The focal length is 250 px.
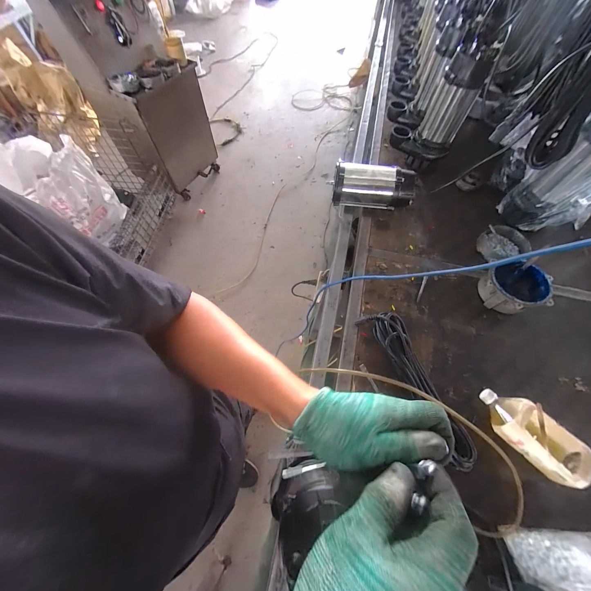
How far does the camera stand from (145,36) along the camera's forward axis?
1.43 metres

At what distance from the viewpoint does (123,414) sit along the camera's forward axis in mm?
194

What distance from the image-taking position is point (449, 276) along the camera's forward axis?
0.76 metres

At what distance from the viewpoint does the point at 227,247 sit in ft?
6.13

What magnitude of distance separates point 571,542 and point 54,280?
89.4 centimetres

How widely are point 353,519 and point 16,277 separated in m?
0.28

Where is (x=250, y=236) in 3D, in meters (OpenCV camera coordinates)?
(-0.337, -0.441, 1.892)

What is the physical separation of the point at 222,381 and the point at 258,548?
47.37 inches

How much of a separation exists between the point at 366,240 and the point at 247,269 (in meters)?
1.15

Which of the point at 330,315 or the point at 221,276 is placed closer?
the point at 330,315

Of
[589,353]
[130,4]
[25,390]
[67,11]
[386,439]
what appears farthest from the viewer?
[130,4]

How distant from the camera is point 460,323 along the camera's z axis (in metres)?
0.70

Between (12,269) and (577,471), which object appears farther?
(577,471)

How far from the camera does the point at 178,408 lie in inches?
9.86

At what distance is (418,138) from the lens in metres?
0.92

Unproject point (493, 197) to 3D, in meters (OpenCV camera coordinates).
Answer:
(0.747, -0.370, 0.950)

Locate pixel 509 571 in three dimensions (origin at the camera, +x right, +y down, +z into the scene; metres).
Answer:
(0.395, 0.510, 0.463)

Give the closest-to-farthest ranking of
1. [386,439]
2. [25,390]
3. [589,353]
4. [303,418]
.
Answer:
[25,390]
[386,439]
[303,418]
[589,353]

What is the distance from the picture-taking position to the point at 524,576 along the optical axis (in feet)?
1.52

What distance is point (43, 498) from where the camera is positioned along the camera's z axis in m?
0.14

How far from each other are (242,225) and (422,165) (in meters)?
1.27

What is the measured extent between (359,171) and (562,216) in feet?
2.21

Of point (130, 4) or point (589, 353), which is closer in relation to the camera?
point (589, 353)
